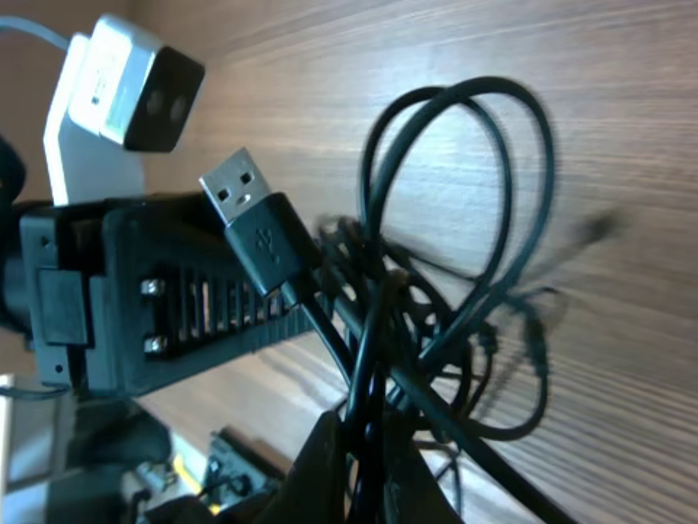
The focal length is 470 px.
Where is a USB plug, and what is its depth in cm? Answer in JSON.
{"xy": [269, 239], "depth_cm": 11.0}
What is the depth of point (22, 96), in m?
0.696
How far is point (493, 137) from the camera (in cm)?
36.7
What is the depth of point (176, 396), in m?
0.679
